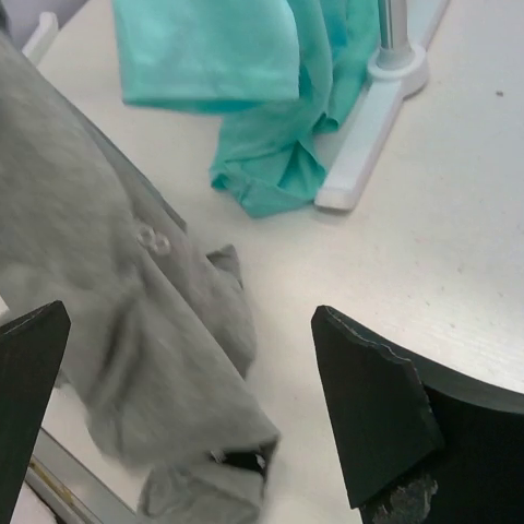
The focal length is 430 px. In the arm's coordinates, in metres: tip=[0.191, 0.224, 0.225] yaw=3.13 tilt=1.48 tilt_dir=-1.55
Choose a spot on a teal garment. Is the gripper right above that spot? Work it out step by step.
Teal garment: pixel (192, 55)
Going straight down, the gripper lands at: (289, 439)
Offset right in the image ≈ 0.003 m
Offset up in the image ≈ 0.137 m
Image right, in the arm's axes = (cos(yaw), sin(yaw)) = (cos(3.13), sin(3.13)) = (-1.000, 0.012)
Image up, in the arm's axes = (-sin(yaw), cos(yaw)) = (-0.012, -1.000)
Move = offset right · image right + offset up · image up = 0.003 · (-1.000, 0.012) + 0.137 · (-0.012, -1.000) = (-0.005, -0.137) m
Target = tip + move = (0.191, 0.224) + (-0.005, -0.137) = (0.186, 0.087) m
Distance to move = √((-0.005)² + (-0.137)²) = 0.137 m
Lined up (within 0.02 m)? 0.137 ≥ 0.02, so no
